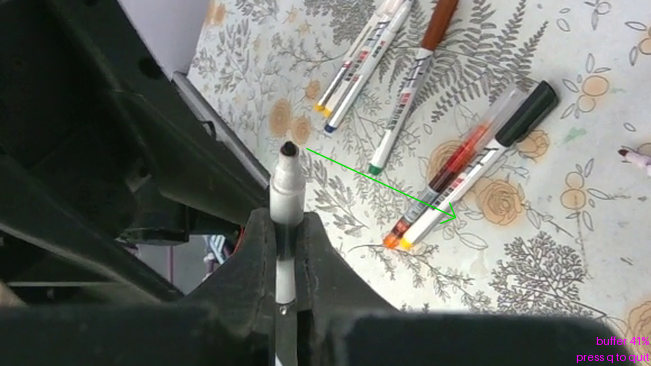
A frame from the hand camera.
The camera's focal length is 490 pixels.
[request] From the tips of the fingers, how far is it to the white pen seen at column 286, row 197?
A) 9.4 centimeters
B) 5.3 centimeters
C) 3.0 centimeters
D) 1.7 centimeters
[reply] C
